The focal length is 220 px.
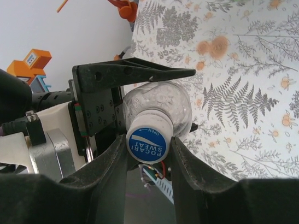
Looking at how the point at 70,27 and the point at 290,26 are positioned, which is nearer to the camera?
the point at 290,26

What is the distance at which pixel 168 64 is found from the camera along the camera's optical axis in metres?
0.564

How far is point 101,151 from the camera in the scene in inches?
8.44

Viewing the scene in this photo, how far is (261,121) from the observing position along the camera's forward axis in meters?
0.360

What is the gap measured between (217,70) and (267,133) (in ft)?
0.518

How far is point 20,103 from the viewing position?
0.678 ft

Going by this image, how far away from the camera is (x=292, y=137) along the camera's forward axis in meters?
0.321

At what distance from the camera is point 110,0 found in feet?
2.323

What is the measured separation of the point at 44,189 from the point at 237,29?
1.445ft

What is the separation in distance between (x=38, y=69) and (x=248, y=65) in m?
0.593

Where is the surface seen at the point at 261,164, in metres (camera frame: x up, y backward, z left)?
(-0.089, -0.360, -0.191)

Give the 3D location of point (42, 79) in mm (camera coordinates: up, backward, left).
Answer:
(104, -678, 336)

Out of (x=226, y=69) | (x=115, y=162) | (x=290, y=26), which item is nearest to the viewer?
(x=115, y=162)

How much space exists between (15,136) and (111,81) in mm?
86

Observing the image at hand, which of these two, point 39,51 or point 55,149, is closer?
point 55,149

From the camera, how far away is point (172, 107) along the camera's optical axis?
0.629 ft

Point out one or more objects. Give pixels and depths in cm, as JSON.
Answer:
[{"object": "blue-topped bottle cap", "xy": [149, 142], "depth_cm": 13.2}]

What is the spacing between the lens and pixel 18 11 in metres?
0.585
